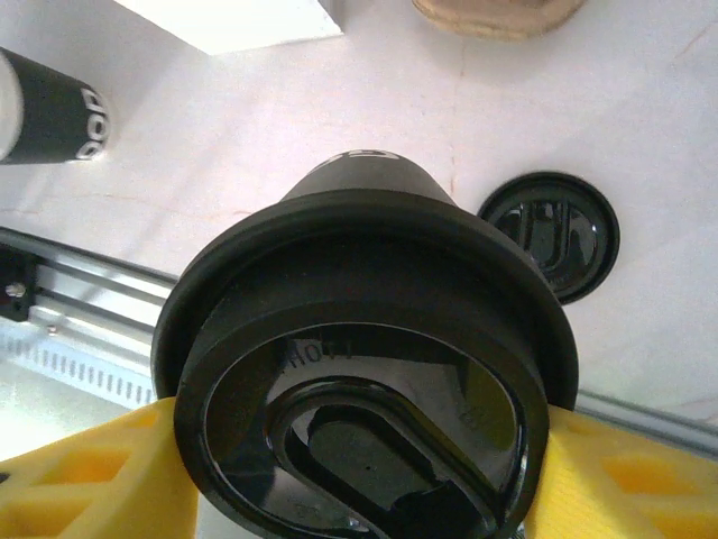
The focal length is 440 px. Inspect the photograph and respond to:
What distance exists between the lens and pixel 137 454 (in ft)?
0.23

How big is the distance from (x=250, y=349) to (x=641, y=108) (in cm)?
30.2

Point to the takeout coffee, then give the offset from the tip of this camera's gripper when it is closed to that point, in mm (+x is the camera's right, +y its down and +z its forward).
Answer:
(365, 372), offset (0, -16, -17)

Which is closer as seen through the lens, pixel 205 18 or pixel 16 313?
pixel 205 18

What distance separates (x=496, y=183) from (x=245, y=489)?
10.35 inches

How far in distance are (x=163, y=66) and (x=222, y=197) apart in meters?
0.11

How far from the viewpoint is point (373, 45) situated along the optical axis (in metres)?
0.31

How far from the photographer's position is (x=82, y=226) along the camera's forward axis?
1.288ft

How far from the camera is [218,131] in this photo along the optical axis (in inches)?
13.61

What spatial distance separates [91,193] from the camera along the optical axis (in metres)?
0.39

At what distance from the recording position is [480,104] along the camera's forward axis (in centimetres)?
29.6

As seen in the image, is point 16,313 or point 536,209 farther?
point 16,313

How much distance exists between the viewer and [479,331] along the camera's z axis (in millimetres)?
70

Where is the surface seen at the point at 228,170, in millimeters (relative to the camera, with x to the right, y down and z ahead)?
(-102, -79, 349)

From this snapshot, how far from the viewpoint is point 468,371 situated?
0.251ft

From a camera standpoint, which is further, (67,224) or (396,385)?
(67,224)

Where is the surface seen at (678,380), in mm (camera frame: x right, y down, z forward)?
(216, 74, 293)

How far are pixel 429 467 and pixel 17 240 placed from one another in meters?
0.48
